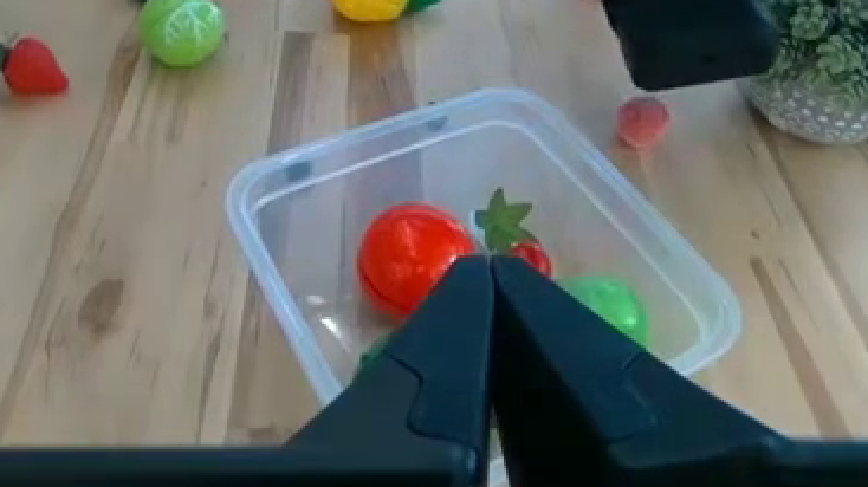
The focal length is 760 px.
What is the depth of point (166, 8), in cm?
46.1
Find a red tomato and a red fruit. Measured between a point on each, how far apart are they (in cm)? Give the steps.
Red tomato: at (417, 237), depth ~ 35.2 cm
Red fruit: at (22, 60), depth ~ 43.4 cm
Gap across the image ~ 24.5 cm
Depth gap = 43.4 - 35.2 = 8.2 cm
Straight-line distance = sqrt(gap across the image**2 + depth gap**2) = sqrt(24.5**2 + 8.2**2) = 25.8 cm
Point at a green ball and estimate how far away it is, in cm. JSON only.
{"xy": [180, 24], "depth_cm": 45.8}
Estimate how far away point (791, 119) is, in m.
0.485
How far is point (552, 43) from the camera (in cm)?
54.9
